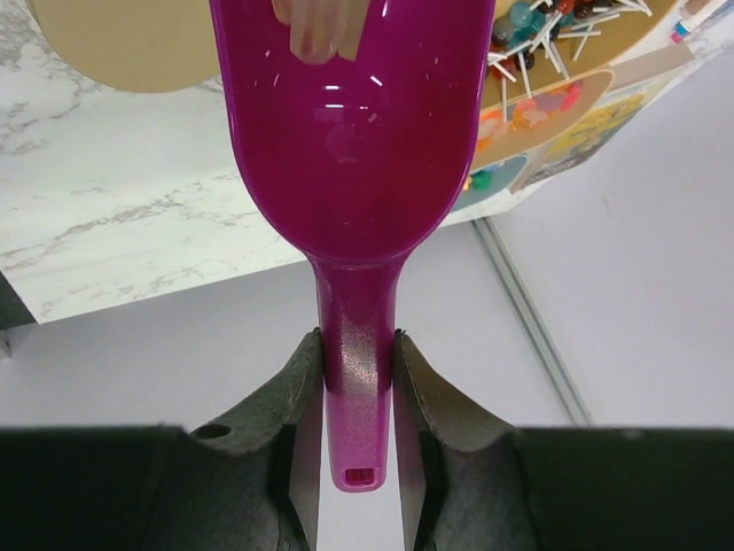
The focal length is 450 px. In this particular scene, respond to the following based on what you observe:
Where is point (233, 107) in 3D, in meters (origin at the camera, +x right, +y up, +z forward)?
(-0.030, 0.039, 0.102)

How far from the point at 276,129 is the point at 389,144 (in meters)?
0.026

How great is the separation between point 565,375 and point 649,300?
20.7 cm

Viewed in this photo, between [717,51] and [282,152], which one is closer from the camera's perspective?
[282,152]

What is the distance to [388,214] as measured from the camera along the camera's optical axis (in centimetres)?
11.1

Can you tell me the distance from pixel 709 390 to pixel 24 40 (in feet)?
2.545

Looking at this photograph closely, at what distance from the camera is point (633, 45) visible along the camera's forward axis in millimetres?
300

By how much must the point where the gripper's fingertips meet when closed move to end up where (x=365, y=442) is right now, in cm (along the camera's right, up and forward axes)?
(0.2, -3.3, -0.3)

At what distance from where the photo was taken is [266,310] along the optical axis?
62.1 cm

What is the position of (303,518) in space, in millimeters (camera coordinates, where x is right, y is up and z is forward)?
(-10, -38, 70)

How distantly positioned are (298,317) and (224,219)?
26.4 cm

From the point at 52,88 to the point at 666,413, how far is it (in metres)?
0.796

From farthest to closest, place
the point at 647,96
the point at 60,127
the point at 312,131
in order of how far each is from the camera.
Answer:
the point at 647,96, the point at 60,127, the point at 312,131

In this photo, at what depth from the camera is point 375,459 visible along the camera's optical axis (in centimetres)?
15.0

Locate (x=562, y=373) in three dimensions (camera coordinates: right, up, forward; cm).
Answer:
(34.5, -16.9, 77.9)

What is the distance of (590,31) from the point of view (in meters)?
0.297

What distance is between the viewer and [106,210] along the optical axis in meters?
0.314

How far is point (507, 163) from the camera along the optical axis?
0.470 meters

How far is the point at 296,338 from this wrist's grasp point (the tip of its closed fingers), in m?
0.489

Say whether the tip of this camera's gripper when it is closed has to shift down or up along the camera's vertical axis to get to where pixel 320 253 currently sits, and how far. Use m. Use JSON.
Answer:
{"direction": "up", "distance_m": 0.027}

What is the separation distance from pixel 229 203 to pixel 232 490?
355 mm

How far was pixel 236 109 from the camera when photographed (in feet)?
0.335

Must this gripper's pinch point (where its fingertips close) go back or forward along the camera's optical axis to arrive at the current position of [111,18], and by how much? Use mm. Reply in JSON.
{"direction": "forward", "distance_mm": 27}

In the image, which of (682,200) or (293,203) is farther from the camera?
(682,200)

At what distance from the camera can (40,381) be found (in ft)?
1.606

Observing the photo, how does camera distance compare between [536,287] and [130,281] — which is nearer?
[130,281]

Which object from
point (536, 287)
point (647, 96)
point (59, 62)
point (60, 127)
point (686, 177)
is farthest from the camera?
point (536, 287)
